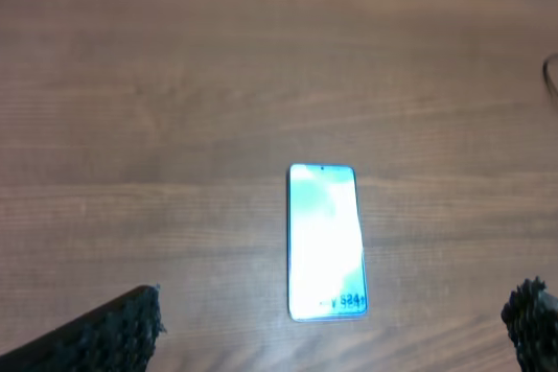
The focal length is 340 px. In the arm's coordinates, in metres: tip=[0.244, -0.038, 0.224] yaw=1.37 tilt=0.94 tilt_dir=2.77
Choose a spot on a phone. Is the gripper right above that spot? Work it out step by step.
Phone: at (326, 256)
Where the gripper would land: (262, 336)
Gap right in the picture: about 0.056 m
Gap up in the picture: about 0.075 m
Picture right, in the arm's axes = (cos(yaw), sin(yaw)) = (cos(1.37), sin(1.37)) = (0.199, 0.980)
Picture up, in the arm's axes = (-sin(yaw), cos(yaw)) = (-0.980, 0.199)
Move = gap right * picture right + gap up * picture up = 0.056 * (0.199, 0.980) + 0.075 * (-0.980, 0.199) = (-0.062, 0.070) m
Target = tip + move = (0.244, -0.038) + (-0.062, 0.070) = (0.182, 0.032) m
Distance to move = sqrt((-0.062)^2 + 0.070^2) = 0.094 m
Lined up (within 0.02 m)? 0.094 >= 0.02, so no
